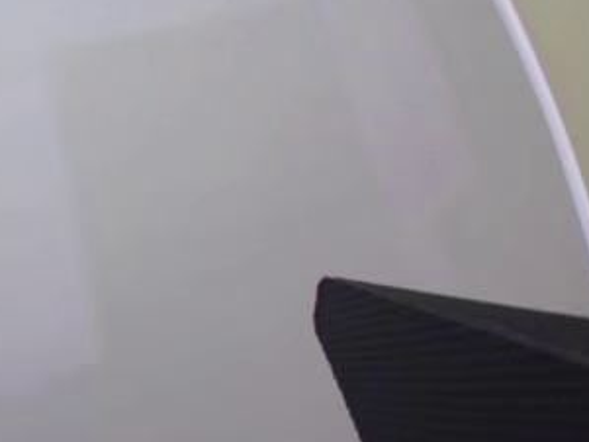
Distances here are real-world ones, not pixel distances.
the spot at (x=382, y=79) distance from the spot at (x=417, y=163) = 104 mm
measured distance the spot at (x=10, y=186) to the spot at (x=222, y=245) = 224 mm
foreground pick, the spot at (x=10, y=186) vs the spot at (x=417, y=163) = the spot at (x=10, y=186)
